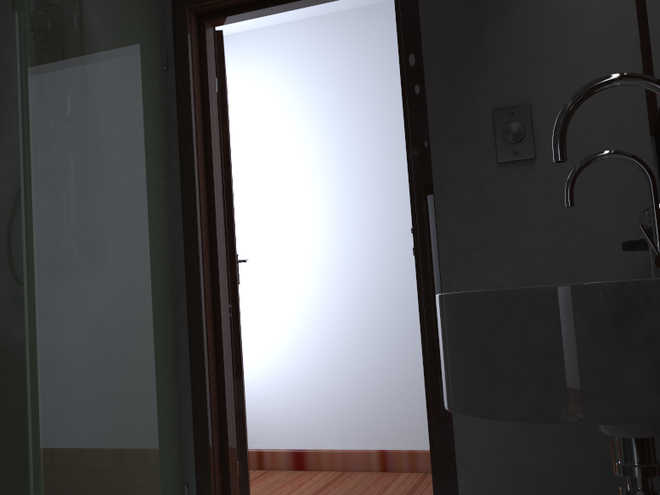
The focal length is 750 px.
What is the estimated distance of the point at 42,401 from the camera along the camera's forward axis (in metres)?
1.88

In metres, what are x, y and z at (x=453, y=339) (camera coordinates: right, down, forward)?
(0.17, 0.13, 1.04)

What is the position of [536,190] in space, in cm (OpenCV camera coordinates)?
(59, -16, 220)

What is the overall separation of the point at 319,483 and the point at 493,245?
1.96m

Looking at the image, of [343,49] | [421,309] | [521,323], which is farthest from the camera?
[343,49]

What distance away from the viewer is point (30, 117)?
6.17 ft

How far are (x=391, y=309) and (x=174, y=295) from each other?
1.64 metres

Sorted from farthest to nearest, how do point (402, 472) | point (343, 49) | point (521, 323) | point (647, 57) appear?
point (343, 49)
point (402, 472)
point (647, 57)
point (521, 323)

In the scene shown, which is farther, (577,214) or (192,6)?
(192,6)

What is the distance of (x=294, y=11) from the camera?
4.08 m

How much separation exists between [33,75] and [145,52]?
61 centimetres

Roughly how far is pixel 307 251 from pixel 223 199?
1450 mm

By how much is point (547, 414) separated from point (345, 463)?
10.4 feet

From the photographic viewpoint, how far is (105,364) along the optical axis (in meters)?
2.15

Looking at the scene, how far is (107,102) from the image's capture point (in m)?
2.27

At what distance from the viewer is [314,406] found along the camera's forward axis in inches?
159

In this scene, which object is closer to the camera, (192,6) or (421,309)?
(421,309)

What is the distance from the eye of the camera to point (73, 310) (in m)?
2.03

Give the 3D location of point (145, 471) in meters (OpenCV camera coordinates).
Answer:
(-0.56, 0.69, 2.29)

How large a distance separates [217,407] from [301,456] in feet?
5.25

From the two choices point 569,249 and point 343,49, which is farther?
point 343,49

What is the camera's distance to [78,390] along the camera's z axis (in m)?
2.02

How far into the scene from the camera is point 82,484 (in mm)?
2002
